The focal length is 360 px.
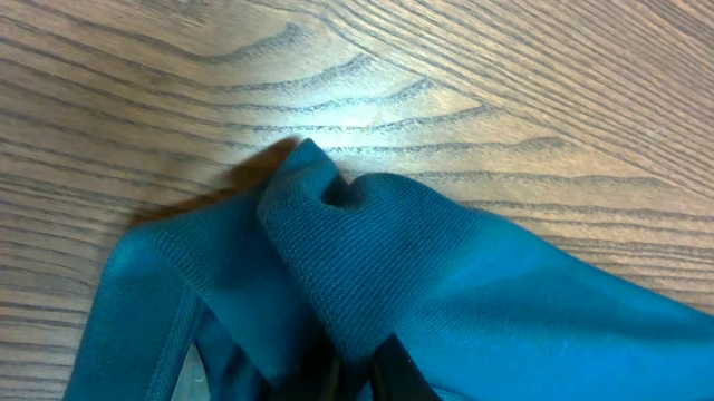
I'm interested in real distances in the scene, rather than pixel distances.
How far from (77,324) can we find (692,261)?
0.347 meters

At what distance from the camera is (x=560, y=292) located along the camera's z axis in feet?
0.625

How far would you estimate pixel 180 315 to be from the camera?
0.133m

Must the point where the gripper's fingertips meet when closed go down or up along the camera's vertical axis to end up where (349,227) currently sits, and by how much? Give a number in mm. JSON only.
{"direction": "up", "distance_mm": 27}

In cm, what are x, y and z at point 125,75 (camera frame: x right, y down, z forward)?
(-8.2, -4.4, 12.6)

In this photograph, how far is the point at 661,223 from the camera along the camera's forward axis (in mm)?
226

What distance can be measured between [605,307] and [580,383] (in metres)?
0.047

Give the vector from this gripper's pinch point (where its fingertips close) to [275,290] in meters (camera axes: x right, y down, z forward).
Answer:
(-0.026, -0.005, 0.020)

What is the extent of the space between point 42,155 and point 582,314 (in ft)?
0.834

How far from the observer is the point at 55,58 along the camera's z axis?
120mm

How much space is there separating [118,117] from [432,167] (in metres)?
0.128

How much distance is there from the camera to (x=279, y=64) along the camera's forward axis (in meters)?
0.142

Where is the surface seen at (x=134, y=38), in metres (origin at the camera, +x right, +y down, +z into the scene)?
(-0.078, -0.057, 0.126)

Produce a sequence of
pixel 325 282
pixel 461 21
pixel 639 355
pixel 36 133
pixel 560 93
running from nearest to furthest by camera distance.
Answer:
1. pixel 325 282
2. pixel 36 133
3. pixel 461 21
4. pixel 560 93
5. pixel 639 355

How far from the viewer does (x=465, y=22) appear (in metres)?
0.163

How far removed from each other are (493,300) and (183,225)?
0.140m

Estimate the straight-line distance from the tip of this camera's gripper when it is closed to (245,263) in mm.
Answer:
42

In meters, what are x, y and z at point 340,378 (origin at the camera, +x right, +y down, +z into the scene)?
(-0.004, 0.038, 0.077)

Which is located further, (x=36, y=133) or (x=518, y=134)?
(x=518, y=134)

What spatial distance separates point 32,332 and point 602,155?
27.5cm

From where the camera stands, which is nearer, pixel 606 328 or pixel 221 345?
pixel 221 345

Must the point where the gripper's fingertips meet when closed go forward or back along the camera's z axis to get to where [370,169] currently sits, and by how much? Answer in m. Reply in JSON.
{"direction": "forward", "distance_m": 0.065}

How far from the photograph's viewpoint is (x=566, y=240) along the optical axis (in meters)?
0.203

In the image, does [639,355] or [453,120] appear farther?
[639,355]

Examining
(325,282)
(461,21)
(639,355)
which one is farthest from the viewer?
(639,355)

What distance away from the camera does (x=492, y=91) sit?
0.173 metres

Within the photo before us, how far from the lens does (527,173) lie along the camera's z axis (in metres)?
0.187
